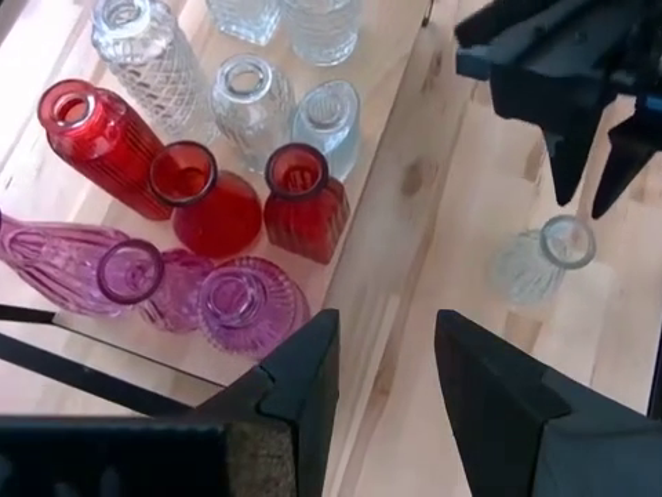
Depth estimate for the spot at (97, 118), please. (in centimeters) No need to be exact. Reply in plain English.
Seen from the camera, the spot at (97, 118) lies at a depth of 26 cm.
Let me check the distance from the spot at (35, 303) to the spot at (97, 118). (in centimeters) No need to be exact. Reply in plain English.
A straight line from the spot at (35, 303) to the spot at (97, 118) would be 23 cm long.
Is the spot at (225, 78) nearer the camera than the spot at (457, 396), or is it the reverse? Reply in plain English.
Looking at the spot at (225, 78) and the spot at (457, 396), what sits nearer the lens is the spot at (457, 396).
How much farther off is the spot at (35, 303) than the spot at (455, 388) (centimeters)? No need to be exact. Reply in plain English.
Along the optical axis, the spot at (35, 303) is offset behind the spot at (455, 388) by 32 cm.
